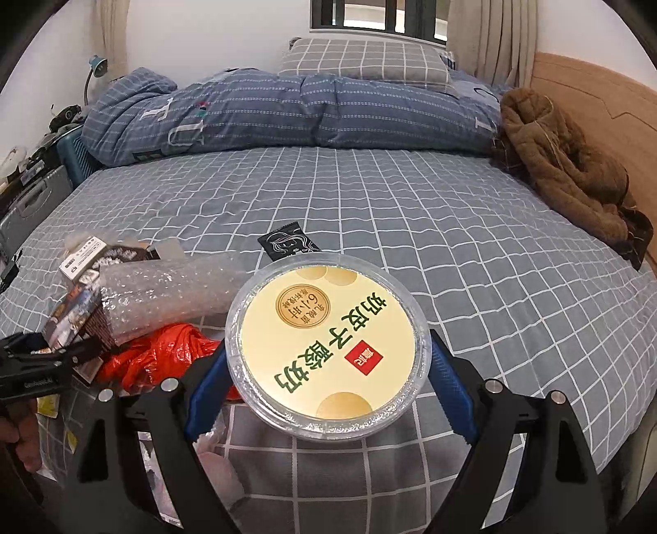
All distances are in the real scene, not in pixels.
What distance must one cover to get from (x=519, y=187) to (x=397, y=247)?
0.545m

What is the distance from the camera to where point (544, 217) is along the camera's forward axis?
423mm

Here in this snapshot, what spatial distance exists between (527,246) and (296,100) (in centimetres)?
63.9

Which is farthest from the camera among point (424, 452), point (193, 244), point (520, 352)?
point (193, 244)

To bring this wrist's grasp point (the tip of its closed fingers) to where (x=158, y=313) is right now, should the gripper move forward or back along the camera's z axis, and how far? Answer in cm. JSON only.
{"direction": "forward", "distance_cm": 4.6}

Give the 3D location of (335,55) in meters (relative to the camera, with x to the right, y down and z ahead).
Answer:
(0.003, -0.776, 0.683)

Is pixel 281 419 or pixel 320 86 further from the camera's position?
pixel 320 86

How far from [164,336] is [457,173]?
0.687m

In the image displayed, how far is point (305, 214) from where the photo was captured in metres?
0.378

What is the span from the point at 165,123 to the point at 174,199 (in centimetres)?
41.9

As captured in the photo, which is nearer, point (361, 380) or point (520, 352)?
point (361, 380)

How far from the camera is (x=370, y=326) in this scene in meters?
0.099

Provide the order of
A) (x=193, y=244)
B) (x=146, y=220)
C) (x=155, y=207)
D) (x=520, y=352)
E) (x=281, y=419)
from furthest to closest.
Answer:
(x=155, y=207) → (x=146, y=220) → (x=193, y=244) → (x=520, y=352) → (x=281, y=419)

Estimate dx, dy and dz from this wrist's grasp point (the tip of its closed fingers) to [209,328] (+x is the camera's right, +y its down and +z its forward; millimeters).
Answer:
(-123, 23, 92)

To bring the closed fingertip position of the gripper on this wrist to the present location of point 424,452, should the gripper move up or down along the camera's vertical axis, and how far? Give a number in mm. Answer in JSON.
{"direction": "down", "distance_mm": 100}

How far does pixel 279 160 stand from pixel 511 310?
0.590 meters

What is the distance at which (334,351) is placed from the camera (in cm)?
9.1

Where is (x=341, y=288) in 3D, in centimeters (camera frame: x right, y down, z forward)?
(0.3, 0.9, 10.9)

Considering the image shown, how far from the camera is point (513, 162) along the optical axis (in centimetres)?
60.0

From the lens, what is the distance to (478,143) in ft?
2.231

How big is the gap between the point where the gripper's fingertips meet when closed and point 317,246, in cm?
19.8

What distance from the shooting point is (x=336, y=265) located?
117mm

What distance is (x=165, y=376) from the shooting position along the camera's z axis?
0.482 feet

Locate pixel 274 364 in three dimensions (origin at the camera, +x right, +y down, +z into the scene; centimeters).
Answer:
(-2.2, 3.5, 8.5)

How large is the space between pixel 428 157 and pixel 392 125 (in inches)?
5.58

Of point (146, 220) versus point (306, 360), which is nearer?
point (306, 360)

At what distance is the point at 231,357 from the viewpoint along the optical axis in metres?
0.086
